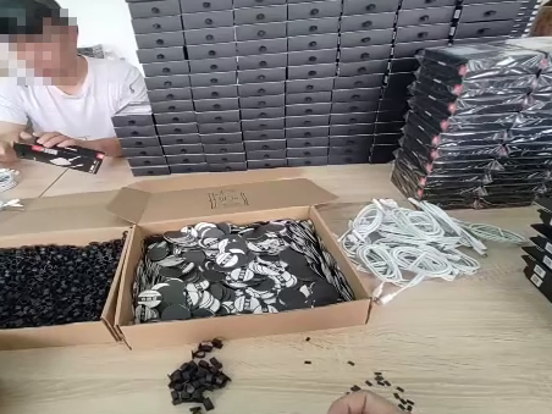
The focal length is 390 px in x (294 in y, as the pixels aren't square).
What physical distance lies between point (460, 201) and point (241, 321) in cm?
51.3

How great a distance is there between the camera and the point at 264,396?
0.415 meters

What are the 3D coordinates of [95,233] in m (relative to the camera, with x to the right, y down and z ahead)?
(-0.331, 0.063, 0.670)

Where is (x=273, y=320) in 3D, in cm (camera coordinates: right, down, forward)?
(-0.5, 19.3, 49.4)

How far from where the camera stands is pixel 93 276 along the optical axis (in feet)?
1.896

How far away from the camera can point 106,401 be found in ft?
1.318

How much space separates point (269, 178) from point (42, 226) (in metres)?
0.505

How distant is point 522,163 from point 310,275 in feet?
1.480

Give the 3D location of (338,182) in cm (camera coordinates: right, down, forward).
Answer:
(13.1, -6.9, 88.8)

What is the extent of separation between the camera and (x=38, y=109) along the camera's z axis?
1122mm

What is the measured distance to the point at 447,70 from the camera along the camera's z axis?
64.6 cm

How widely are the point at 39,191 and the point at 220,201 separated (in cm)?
51.0

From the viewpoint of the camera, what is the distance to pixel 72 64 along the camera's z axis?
0.973 metres

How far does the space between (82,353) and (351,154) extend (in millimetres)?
783

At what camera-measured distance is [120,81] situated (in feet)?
3.689

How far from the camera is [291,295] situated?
1.743ft

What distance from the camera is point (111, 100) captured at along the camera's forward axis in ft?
3.752
